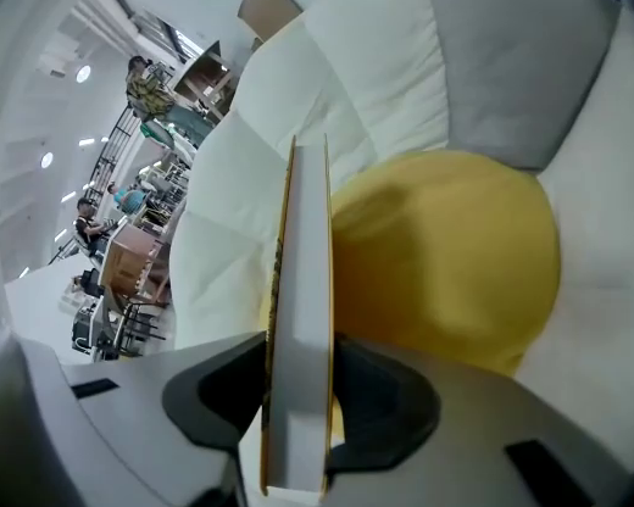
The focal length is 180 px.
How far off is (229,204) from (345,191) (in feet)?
0.756

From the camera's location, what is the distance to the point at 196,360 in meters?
0.060

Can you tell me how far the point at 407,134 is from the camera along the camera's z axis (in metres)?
0.236

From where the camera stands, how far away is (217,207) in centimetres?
34.4

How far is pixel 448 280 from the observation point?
137 millimetres

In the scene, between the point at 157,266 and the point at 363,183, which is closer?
the point at 363,183

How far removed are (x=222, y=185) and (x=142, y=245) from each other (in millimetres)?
1823

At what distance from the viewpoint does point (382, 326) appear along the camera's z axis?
0.155 metres

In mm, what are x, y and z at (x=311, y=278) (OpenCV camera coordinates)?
(-3, 14, 99)

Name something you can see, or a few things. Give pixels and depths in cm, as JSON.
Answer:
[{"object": "book", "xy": [299, 328], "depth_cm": 9.2}]

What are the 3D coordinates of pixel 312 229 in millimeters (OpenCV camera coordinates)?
(-2, -14, 107)

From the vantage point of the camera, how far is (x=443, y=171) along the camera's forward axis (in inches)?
7.37

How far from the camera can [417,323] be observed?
138 millimetres

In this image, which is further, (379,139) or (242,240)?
(242,240)

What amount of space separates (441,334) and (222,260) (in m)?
0.340

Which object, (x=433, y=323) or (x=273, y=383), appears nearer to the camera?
(x=273, y=383)

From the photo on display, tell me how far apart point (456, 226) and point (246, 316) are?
1.009ft

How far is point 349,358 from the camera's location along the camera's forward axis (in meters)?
0.080
